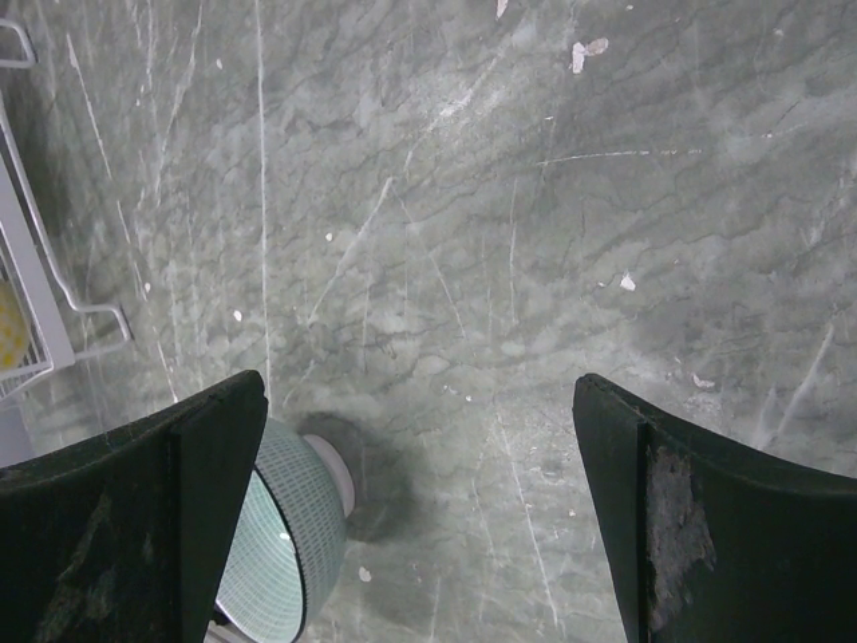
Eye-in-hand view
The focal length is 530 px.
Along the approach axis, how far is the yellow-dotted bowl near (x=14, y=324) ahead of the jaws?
158 mm
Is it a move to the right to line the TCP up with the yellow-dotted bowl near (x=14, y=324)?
No
